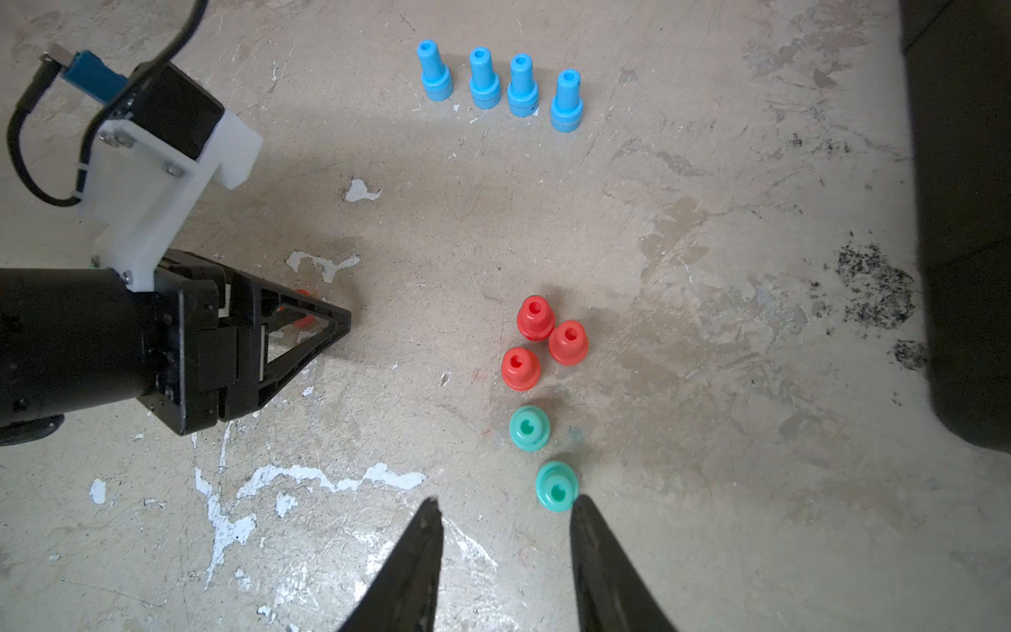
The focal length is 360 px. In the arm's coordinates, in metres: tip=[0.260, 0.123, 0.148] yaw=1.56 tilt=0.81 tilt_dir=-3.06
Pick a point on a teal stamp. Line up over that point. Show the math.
Teal stamp: pixel (556, 485)
Where the gripper would land: (526, 479)
Offset right in the image ≈ 0.017 m
Offset up in the image ≈ -0.001 m
Image right, in the arm's axes = (cos(yaw), sin(yaw)) = (cos(1.56), sin(1.56)) = (0.011, 1.000)
Image up, in the arm's axes = (-sin(yaw), cos(yaw)) = (-1.000, 0.011)
Move = offset right * image right + offset up * image up = 0.017 * (0.011, 1.000) + (-0.001) * (-1.000, 0.011) = (0.001, 0.017) m
Target = tip + move = (0.260, 0.123) + (0.001, 0.017) = (0.261, 0.140) m
Distance to move = sqrt(0.001^2 + 0.017^2) = 0.017 m
Lined up already (within 0.02 m)? 0.017 < 0.02, so yes
